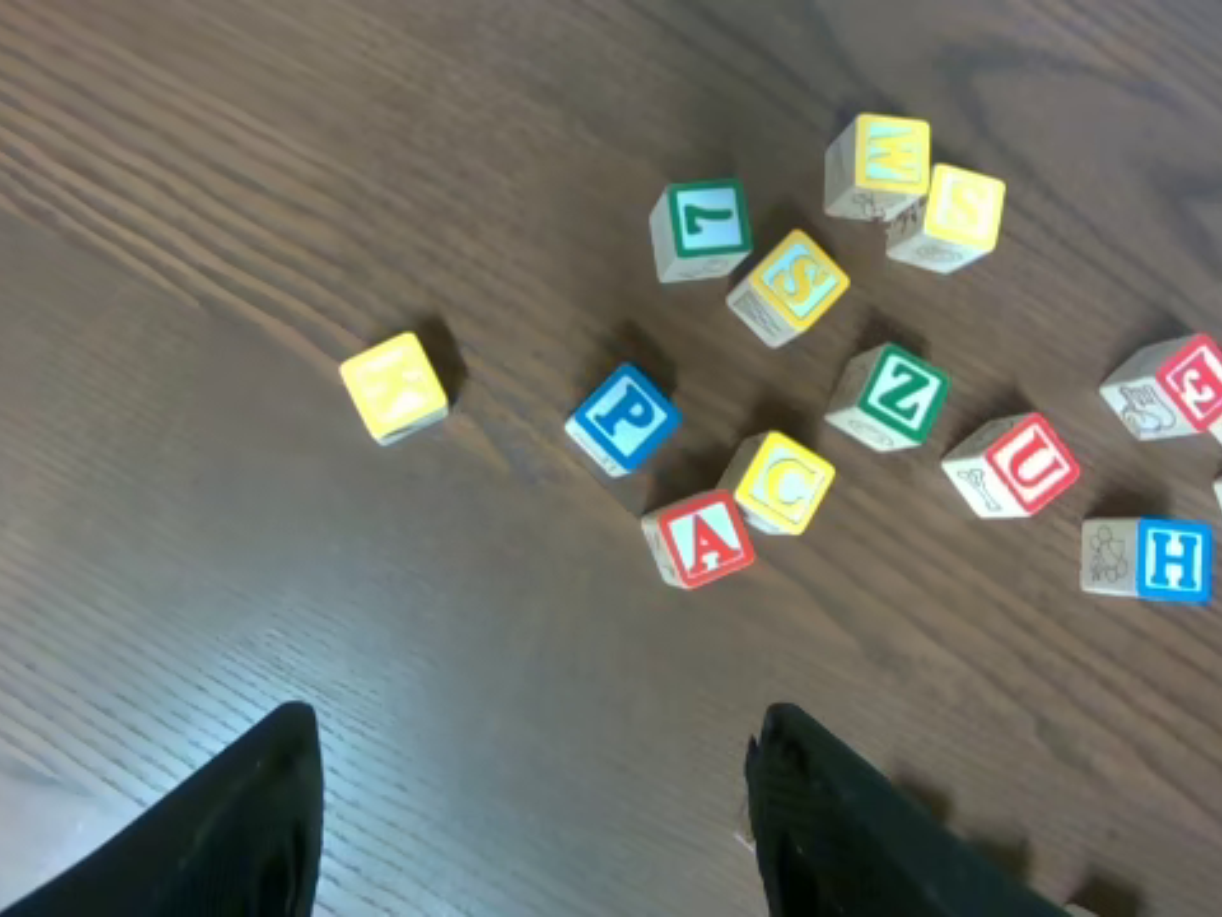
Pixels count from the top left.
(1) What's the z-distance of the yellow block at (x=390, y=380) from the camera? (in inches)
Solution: That's 11.9 in.
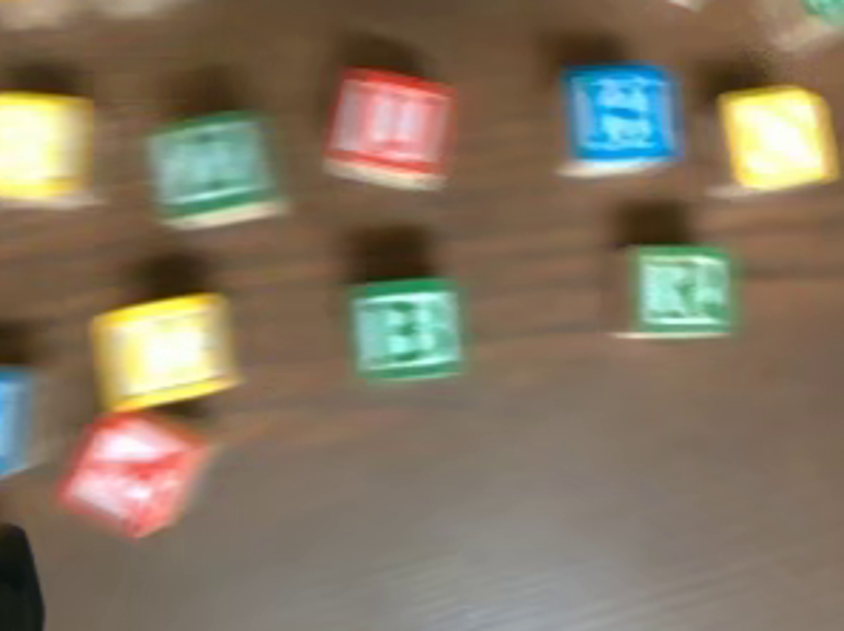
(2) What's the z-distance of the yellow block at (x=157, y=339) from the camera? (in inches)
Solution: That's 11.0 in.
